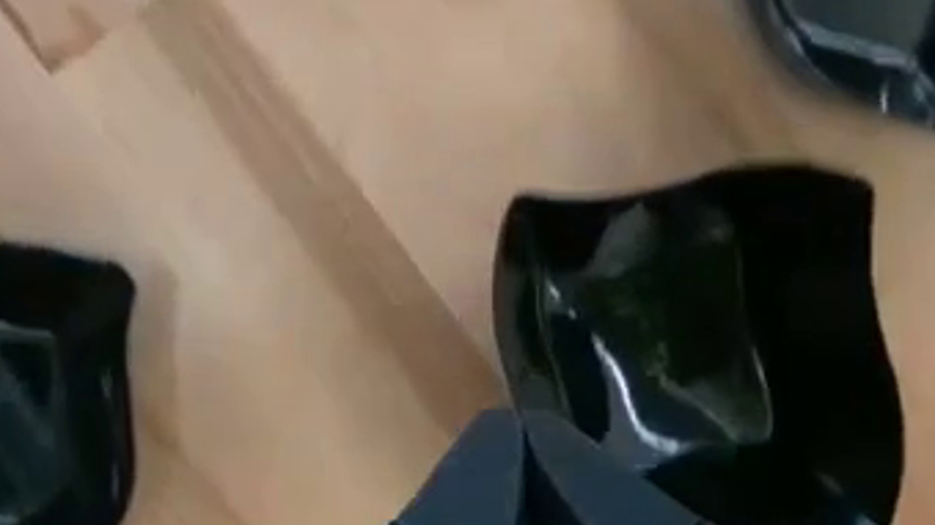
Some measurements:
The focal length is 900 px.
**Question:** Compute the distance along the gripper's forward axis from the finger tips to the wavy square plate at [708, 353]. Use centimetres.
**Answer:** Around 11.4 cm to go.

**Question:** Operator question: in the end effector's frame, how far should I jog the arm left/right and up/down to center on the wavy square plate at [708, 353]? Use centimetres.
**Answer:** The gripper should go 5.4 cm right and 3.6 cm down.

